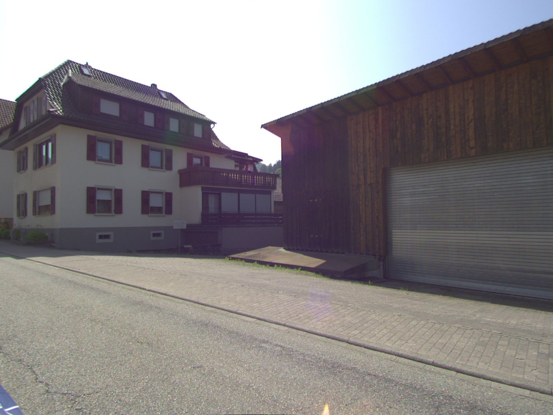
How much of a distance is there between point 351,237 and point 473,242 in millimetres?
4622

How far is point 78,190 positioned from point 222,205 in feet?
30.0

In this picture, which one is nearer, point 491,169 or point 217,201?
point 491,169

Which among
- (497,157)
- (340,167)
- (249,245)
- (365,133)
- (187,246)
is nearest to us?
(497,157)

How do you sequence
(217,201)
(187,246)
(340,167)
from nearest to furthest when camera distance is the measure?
(340,167) → (187,246) → (217,201)

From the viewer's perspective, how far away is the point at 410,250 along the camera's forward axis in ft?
43.5

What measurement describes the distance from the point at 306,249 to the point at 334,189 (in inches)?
127

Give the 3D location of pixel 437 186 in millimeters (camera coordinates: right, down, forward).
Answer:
(5708, -723, 12583)

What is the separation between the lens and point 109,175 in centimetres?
2031

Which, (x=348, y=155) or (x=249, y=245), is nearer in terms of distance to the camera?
(x=348, y=155)

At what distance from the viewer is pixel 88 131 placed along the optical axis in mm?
19463

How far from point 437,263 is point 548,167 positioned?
14.0ft

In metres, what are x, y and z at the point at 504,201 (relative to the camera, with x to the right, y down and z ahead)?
(7.00, -0.18, 11.05)

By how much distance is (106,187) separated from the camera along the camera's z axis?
20196 millimetres

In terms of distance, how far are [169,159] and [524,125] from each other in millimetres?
19756

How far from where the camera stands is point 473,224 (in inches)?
461

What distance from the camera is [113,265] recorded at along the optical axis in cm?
1063

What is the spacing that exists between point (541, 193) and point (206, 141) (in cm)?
2151

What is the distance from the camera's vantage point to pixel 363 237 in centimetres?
1442

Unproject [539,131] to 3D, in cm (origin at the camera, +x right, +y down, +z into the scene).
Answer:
(736, -209, 1012)

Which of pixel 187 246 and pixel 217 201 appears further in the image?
pixel 217 201

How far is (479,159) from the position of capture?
1163cm

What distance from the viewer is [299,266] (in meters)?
14.0
